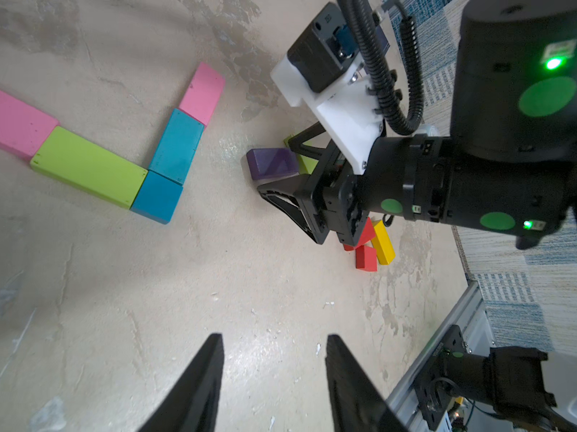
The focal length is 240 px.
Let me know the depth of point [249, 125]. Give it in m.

0.267 m

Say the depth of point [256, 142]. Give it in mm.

269 mm

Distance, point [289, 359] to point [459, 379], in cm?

32.8 cm

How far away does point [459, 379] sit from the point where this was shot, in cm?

39.8 cm

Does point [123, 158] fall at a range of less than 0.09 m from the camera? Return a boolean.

False

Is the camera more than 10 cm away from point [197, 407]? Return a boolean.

False

